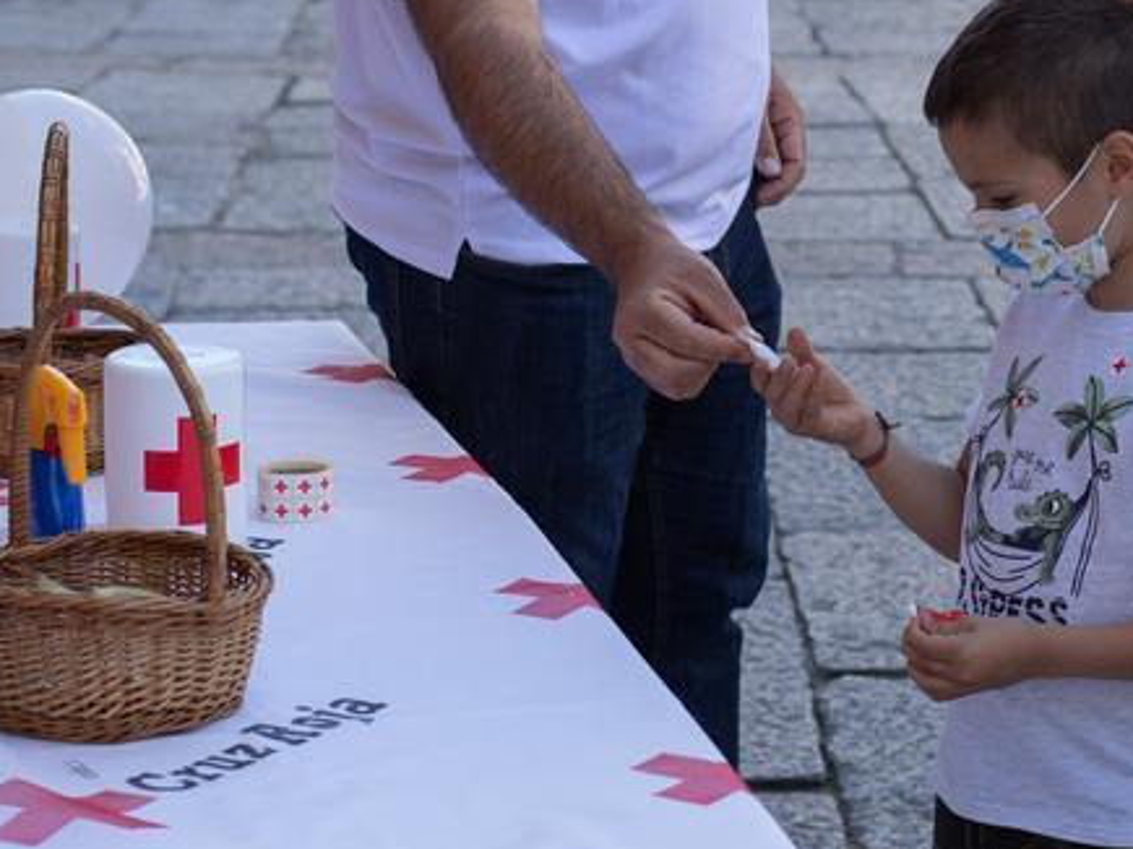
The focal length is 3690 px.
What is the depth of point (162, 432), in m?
2.811
